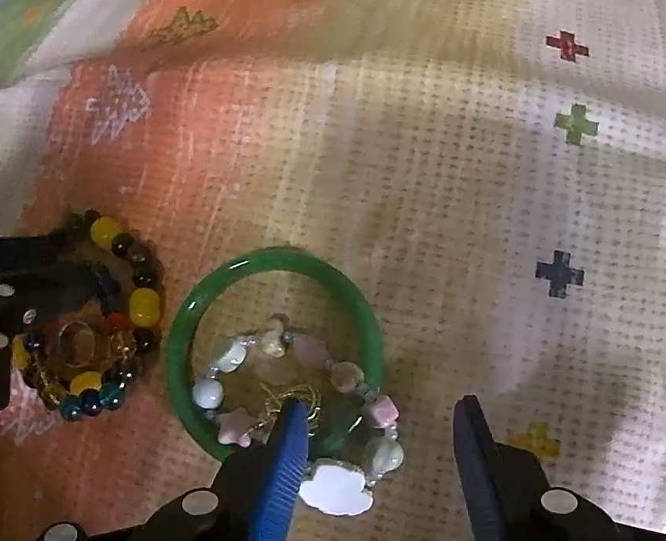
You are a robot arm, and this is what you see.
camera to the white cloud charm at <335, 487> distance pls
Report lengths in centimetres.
Roughly 13.0 cm from the viewpoint.
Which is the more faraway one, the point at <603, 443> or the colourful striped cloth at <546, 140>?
Farther: the colourful striped cloth at <546, 140>
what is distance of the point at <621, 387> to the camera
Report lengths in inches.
It's about 5.0 in away.
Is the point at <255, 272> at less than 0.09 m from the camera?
No.
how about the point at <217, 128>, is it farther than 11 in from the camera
No.
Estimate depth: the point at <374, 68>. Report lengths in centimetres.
Close to 17.1 cm.
